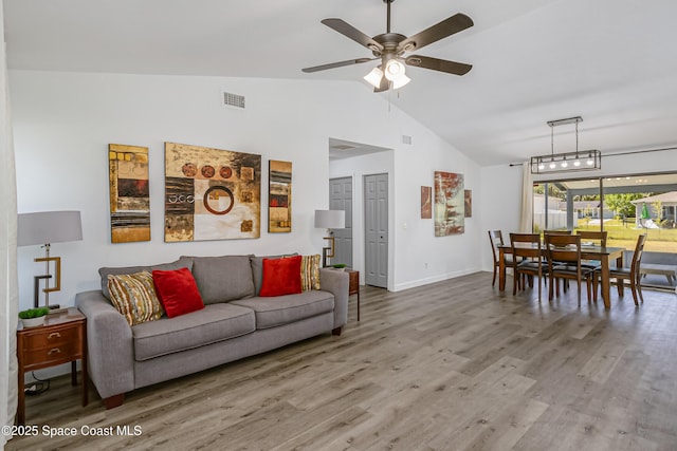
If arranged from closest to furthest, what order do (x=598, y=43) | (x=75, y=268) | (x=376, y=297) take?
(x=75, y=268)
(x=598, y=43)
(x=376, y=297)

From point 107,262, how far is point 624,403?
429cm

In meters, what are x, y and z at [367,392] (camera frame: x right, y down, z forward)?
(0.22, 1.24, 2.62)

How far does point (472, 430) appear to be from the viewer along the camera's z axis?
216cm

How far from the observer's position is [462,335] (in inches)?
151

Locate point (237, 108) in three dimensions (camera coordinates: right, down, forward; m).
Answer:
(-1.17, -1.36, 4.08)

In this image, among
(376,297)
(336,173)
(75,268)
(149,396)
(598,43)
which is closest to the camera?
(149,396)

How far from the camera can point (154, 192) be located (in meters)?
3.50

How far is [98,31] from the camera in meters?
2.44

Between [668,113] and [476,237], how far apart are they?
12.9ft

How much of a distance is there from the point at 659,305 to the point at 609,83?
3.17 meters

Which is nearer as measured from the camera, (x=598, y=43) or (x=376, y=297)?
(x=598, y=43)

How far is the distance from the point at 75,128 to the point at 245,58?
1.65m

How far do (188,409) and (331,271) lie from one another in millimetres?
1900

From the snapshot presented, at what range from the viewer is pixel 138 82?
340 centimetres

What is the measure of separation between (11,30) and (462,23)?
9.46ft

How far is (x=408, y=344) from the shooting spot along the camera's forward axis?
11.7 feet

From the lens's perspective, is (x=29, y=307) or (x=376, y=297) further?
(x=376, y=297)

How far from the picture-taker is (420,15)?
3154 mm

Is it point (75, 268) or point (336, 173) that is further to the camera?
point (336, 173)

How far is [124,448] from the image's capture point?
2.00m

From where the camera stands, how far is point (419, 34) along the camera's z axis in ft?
7.92

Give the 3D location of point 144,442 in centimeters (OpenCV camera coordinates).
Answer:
(-114, 127, 206)
